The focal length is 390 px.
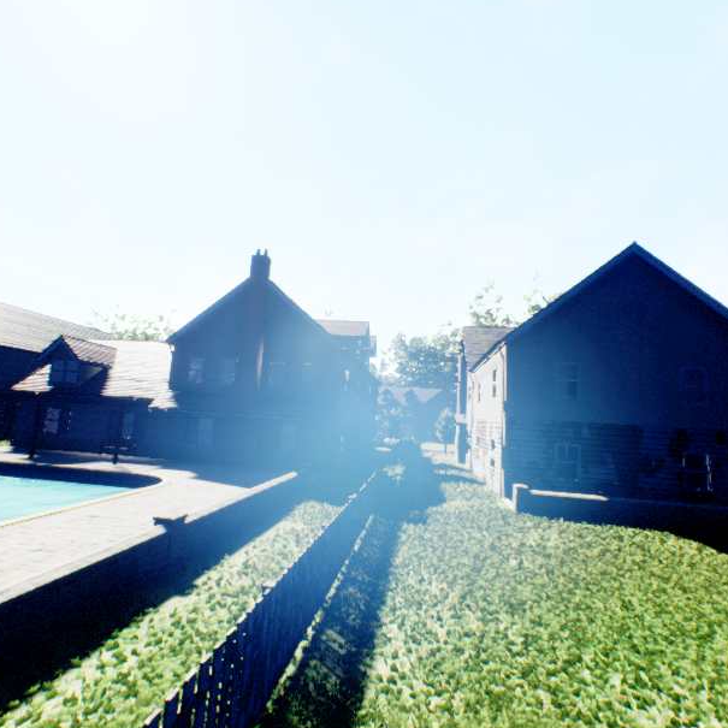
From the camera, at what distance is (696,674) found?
491cm

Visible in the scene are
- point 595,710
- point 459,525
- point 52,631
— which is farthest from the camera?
point 459,525

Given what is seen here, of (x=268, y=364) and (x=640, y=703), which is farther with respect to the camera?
(x=268, y=364)

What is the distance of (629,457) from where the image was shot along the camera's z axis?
15.8 m

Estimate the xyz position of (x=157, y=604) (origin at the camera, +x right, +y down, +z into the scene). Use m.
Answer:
(-3.23, 3.77, 5.98)

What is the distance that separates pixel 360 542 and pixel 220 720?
702 cm

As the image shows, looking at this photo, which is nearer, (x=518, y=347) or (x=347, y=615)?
(x=347, y=615)

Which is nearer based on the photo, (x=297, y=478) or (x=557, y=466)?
(x=297, y=478)

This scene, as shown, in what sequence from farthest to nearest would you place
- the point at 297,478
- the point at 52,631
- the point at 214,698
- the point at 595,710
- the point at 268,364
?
the point at 268,364 → the point at 297,478 → the point at 52,631 → the point at 595,710 → the point at 214,698

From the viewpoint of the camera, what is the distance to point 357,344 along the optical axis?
30785mm

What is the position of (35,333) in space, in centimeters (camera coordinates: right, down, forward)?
(-2956, -264, 3515)

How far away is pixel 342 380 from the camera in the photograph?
896 inches

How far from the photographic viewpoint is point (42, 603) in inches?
189

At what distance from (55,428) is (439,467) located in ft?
79.9

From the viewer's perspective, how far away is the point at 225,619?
5.74m

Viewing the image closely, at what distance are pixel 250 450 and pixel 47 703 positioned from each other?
17.5 metres

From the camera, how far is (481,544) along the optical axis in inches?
388

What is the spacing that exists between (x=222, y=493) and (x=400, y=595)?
929 centimetres

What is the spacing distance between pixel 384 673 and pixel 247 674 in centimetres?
205

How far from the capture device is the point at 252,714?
11.9ft

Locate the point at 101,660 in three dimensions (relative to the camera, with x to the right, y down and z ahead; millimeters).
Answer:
(-3169, 3585, 4620)

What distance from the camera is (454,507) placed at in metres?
14.5

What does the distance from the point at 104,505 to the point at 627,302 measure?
69.4 ft
